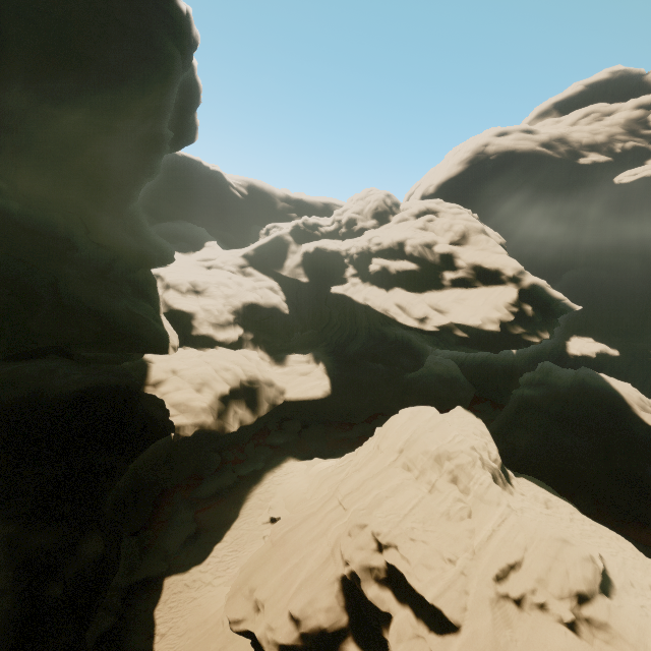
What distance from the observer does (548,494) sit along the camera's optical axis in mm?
18484

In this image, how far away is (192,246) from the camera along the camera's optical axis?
45.2 meters

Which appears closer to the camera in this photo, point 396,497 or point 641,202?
point 396,497

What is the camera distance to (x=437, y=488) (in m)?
15.0

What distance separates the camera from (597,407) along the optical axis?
28.4 metres

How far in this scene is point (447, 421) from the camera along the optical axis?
18.7 metres

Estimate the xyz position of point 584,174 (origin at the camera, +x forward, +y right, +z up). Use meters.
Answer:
(64.81, 51.55, 30.08)

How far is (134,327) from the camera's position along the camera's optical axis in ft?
55.4

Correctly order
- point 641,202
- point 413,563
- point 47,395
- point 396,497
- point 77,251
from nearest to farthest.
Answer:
1. point 47,395
2. point 413,563
3. point 396,497
4. point 77,251
5. point 641,202

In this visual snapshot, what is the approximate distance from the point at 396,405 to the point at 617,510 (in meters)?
19.6

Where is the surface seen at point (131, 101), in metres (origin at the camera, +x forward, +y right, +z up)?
(18.38, -10.94, 12.66)

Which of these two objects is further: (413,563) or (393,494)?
(393,494)

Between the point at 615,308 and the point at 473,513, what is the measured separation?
5536cm

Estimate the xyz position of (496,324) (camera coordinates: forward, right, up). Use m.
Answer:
(24.94, 13.13, 0.04)

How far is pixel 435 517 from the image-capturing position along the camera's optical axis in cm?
1365

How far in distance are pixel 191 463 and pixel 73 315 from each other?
1184 cm

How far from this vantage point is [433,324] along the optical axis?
2642 cm

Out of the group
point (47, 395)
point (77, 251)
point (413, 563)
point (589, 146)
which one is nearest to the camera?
point (47, 395)

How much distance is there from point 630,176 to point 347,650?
82020 millimetres

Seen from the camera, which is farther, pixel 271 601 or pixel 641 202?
pixel 641 202

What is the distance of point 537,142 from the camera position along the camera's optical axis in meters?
69.9

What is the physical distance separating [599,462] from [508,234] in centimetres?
5809

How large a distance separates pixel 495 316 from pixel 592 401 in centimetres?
1308
